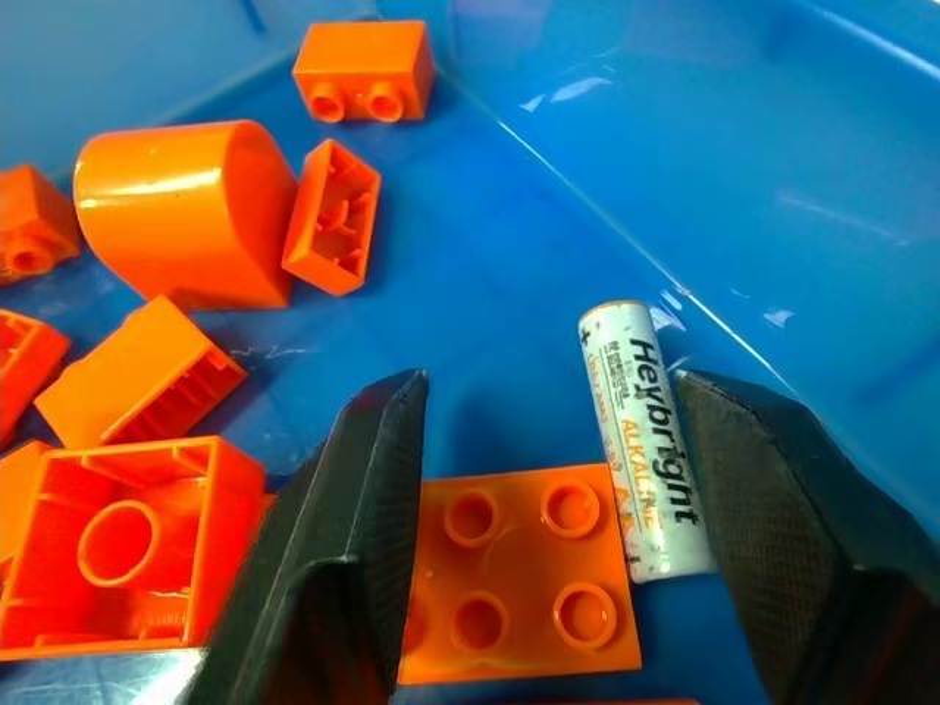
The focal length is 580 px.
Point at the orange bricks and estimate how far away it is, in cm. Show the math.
Location: (514, 575)
Edge pixels: (505, 473), (520, 678)
Span in the image = √((520 − 505)² + (678 − 473)²) = 206 px
Real span ≈ 3.1 cm
Depth = focal length × real span / span in the image = 580 × 3.1 / 206 = 8.7 cm
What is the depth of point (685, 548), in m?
0.089
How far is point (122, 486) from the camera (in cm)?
10.4
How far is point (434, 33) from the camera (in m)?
0.157
